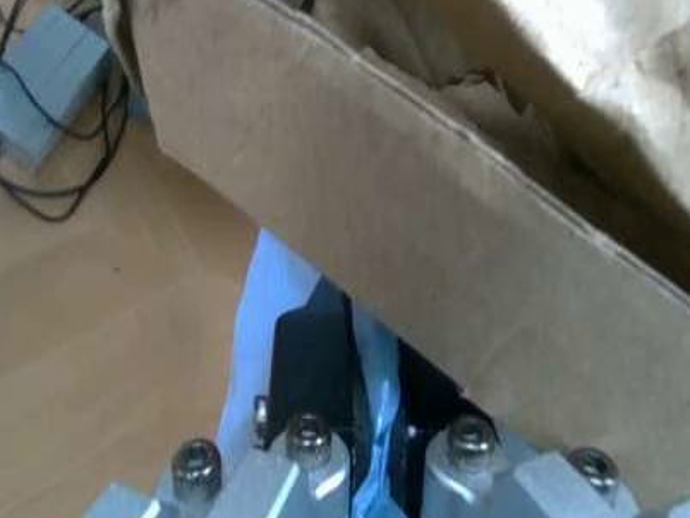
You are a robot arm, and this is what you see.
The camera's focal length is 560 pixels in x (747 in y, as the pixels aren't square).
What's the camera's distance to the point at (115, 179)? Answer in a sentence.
Its depth is about 38.9 inches.
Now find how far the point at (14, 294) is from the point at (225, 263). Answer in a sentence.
I'd say 13.5 inches.
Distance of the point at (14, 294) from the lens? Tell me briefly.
Close to 33.2 inches.
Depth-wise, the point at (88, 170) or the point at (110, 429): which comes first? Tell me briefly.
the point at (110, 429)
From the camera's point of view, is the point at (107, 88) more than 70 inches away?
no
